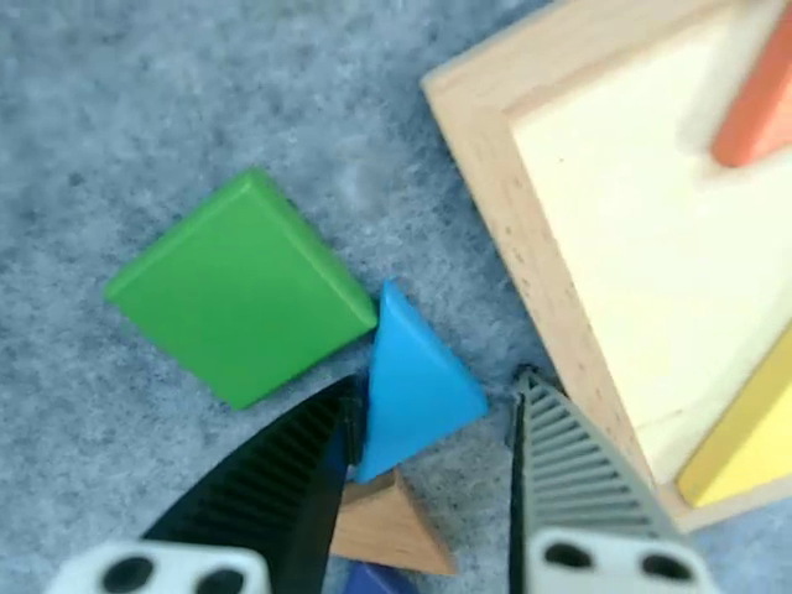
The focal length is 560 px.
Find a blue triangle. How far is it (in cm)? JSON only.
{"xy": [415, 396], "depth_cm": 10.9}
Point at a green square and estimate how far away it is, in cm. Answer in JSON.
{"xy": [241, 291], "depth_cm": 9.5}
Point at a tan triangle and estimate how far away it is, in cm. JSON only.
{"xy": [378, 526], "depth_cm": 12.6}
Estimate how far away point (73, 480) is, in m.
0.128
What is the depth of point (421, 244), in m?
0.102
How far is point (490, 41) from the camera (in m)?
0.080
